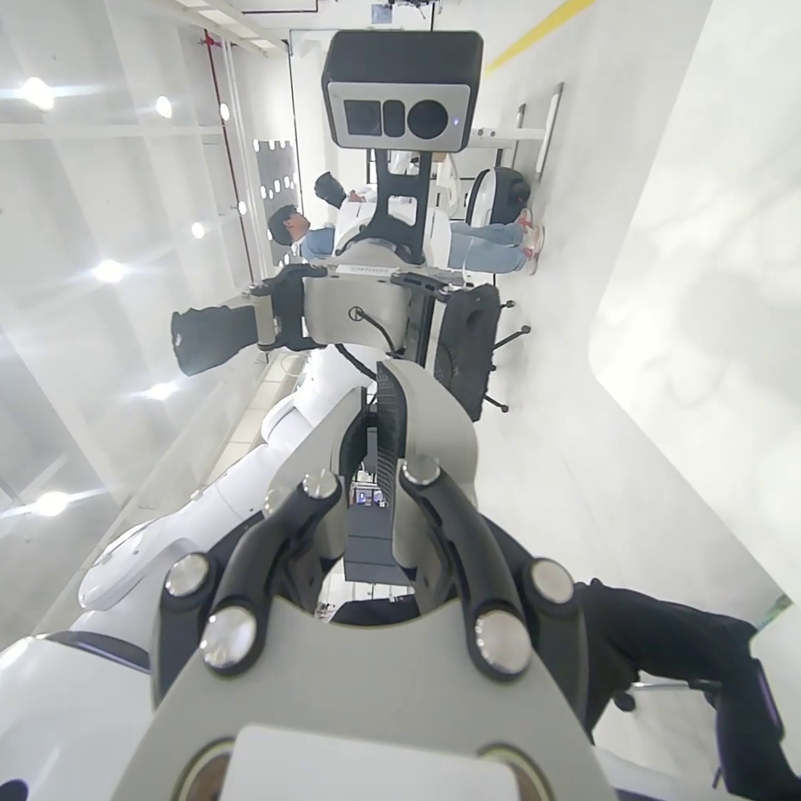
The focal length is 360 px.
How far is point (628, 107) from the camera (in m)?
1.413
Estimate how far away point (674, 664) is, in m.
0.620
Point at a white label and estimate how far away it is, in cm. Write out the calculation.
Location: (290, 782)
Opposite edges: (225, 780), (515, 780)
Span in pixels = 515 - 225 = 290 px
Actual span ~ 3.5 cm
Depth = focal length * actual span / span in pixels = 360 * 3.5 / 290 = 4.3 cm
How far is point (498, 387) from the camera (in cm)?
291.1
